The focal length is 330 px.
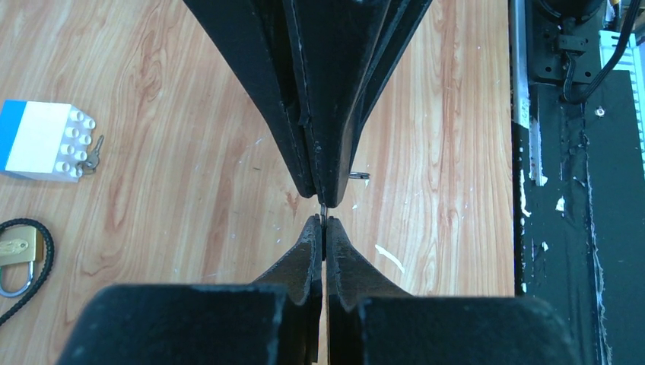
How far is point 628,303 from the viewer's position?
0.921 ft

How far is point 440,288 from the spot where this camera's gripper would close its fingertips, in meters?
0.18

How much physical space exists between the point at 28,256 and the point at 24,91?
16.8 cm

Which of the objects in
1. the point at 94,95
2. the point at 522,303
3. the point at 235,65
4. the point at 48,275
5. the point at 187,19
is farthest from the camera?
the point at 187,19

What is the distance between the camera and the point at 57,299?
27.6 centimetres

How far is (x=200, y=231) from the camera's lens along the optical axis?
292 millimetres

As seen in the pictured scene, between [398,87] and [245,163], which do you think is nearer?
[245,163]

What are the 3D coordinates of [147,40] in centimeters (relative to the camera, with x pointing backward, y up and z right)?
(-34.0, 15.1, -18.9)

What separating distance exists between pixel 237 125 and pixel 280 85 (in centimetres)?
25.8

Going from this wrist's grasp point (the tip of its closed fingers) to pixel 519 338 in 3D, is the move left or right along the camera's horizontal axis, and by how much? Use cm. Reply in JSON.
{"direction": "right", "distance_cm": 2.0}

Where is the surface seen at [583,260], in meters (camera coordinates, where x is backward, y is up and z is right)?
(-0.291, -0.067, 0.228)

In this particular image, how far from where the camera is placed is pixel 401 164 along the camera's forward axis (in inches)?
12.25

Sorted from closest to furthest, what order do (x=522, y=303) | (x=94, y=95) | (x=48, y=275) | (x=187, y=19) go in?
(x=522, y=303)
(x=48, y=275)
(x=94, y=95)
(x=187, y=19)

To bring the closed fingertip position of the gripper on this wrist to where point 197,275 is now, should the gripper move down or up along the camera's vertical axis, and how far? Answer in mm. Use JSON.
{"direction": "down", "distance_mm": 60}

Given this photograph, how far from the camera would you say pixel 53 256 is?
0.910 feet

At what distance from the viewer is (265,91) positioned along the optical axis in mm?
76

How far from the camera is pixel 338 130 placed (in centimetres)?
8.0

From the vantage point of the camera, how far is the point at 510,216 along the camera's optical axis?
0.30 meters

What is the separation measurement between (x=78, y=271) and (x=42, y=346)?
61 millimetres

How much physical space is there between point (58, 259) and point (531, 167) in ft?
1.44

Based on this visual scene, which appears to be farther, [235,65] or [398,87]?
[398,87]

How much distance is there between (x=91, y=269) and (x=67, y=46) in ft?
0.76

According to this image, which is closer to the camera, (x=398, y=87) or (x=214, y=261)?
(x=214, y=261)

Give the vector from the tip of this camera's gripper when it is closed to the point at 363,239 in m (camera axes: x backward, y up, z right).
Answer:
(-0.144, -0.030, 0.033)

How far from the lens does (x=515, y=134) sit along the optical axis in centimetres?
32.3

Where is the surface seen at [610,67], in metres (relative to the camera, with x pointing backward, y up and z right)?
(-0.296, 0.108, 0.257)

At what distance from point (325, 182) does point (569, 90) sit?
342 mm
